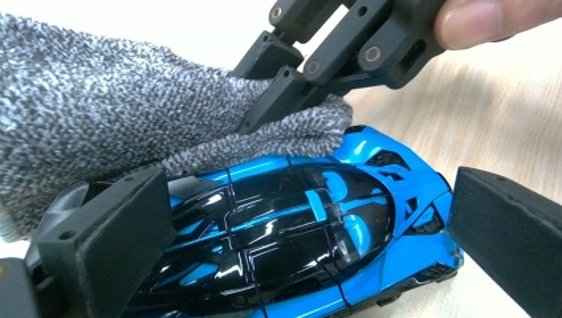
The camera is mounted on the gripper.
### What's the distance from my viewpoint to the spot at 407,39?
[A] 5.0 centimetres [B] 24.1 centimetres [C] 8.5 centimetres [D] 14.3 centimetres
C

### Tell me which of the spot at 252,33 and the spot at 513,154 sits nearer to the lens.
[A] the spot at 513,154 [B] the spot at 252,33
A

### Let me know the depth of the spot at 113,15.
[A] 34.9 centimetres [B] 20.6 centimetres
B

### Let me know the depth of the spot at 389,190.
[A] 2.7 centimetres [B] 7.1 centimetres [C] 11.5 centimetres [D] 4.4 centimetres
C

